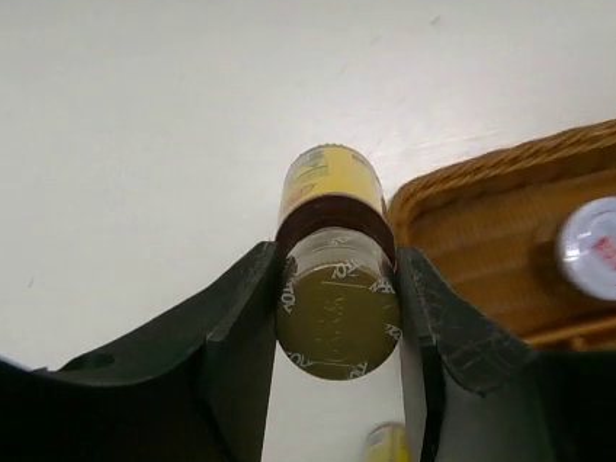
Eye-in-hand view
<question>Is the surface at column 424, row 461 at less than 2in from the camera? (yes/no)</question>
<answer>No</answer>
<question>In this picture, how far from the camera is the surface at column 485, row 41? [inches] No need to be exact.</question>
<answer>About 18in</answer>
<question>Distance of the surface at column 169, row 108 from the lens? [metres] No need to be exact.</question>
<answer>About 0.49m</answer>
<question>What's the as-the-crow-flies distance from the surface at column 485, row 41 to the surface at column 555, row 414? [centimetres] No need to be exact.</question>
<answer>About 46cm</answer>
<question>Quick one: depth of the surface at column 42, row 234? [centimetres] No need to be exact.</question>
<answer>About 49cm</answer>
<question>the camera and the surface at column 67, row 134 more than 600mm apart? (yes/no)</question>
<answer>No</answer>
